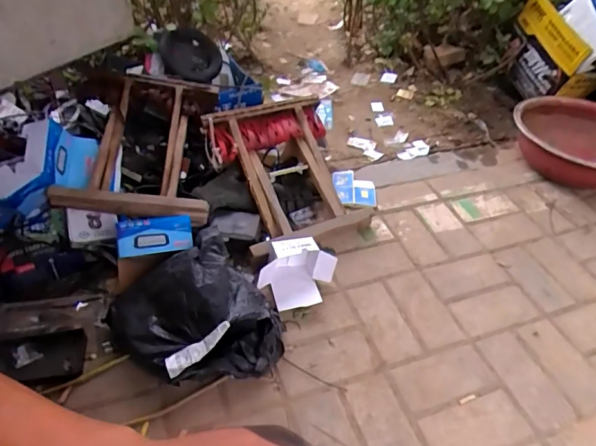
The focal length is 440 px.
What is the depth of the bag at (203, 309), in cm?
81.7
